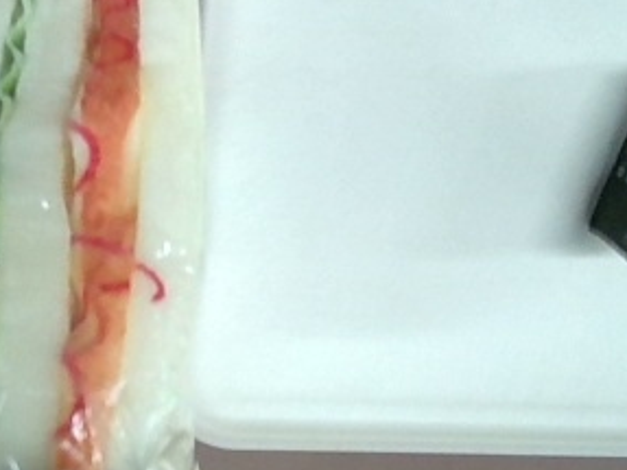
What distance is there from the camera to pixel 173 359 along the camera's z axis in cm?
12.8

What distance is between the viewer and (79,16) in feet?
0.485

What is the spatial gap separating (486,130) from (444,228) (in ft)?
0.142

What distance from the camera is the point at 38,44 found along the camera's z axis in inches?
5.63

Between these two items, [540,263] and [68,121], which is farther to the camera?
[540,263]

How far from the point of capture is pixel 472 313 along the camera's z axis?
1.251ft

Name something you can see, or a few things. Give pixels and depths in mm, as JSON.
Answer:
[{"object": "sandwich", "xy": [66, 291], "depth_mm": 124}, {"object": "tray", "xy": [424, 423], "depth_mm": 398}]

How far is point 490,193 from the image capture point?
0.361m

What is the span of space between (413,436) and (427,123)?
0.145 metres

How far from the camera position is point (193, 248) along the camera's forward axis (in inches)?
5.36

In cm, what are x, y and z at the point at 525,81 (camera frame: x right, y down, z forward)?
(8.1, -6.0, 34.5)

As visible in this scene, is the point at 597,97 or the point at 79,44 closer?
the point at 79,44

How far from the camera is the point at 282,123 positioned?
32.9 centimetres

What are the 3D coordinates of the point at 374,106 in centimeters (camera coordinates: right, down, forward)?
(2.3, -5.0, 33.5)

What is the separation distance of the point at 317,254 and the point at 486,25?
0.111 meters

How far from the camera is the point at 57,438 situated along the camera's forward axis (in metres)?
0.117

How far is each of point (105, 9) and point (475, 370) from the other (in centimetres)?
28.4

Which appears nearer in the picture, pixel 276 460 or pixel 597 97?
pixel 597 97
